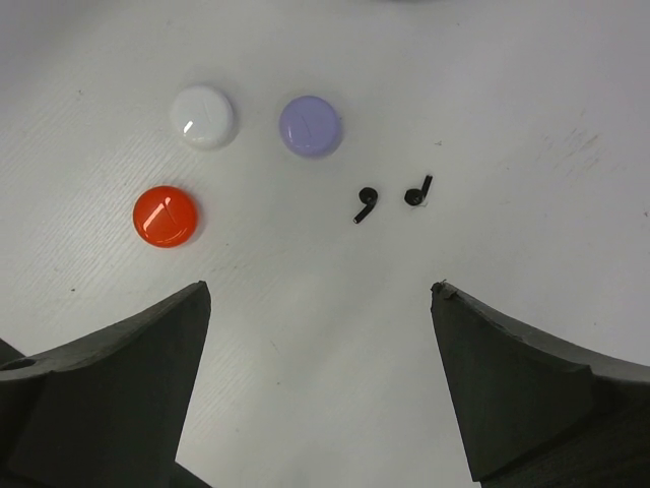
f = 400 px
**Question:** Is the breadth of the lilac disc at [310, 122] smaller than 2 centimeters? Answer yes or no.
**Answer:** no

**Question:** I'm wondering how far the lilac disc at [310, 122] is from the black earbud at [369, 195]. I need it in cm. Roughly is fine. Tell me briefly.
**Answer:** ~8 centimeters

